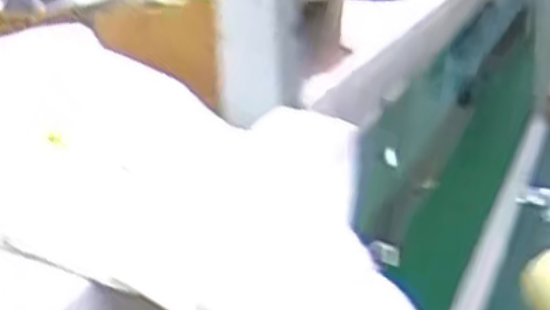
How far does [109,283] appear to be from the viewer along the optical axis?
46.9 cm

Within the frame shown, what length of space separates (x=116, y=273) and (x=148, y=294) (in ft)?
0.066

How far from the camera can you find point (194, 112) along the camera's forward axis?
56.3 cm

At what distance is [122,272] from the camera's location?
0.472m

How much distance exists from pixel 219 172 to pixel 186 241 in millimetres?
49

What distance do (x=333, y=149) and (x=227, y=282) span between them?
3.36 inches

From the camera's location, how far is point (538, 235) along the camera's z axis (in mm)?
1730

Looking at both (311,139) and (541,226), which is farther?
(541,226)

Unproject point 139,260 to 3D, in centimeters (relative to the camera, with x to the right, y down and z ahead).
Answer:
(-6.8, 5.3, 47.9)

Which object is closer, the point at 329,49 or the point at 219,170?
the point at 219,170

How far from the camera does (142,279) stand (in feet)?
1.534

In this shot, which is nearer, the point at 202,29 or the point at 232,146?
the point at 232,146

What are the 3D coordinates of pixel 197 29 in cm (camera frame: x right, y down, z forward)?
(-5.3, -8.6, 65.5)

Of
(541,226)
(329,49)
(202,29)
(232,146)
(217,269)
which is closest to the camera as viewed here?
(217,269)

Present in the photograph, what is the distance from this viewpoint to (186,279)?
0.467 metres

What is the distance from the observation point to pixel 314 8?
0.756 meters

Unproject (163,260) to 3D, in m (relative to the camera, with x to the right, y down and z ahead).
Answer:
(-0.056, 0.053, 0.476)

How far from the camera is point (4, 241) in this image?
49.7 cm

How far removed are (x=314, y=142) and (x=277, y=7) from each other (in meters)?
0.125

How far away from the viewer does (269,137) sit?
0.505m

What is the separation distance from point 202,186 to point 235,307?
0.078 m

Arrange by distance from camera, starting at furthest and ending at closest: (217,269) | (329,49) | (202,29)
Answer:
(329,49) > (202,29) > (217,269)

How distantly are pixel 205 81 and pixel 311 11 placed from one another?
0.400 ft
